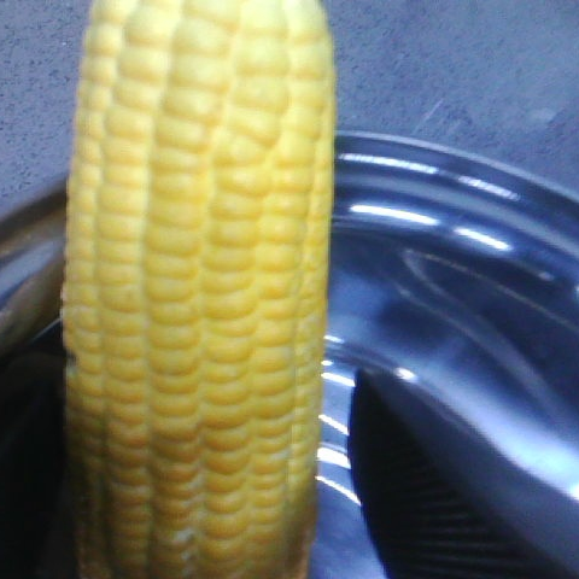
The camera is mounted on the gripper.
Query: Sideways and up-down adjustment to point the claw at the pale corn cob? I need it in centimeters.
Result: Left 0.1 cm, up 5.2 cm
